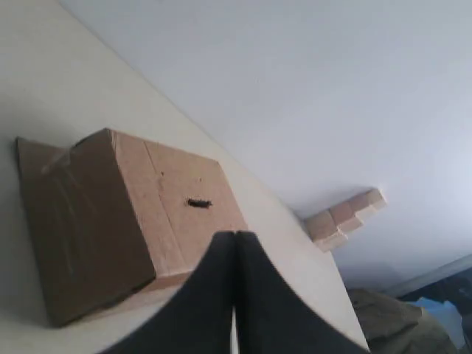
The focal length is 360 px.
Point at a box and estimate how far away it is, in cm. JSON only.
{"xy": [127, 210], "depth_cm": 27.2}
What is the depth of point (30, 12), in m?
0.493
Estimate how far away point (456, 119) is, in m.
0.856
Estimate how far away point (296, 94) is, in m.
0.756
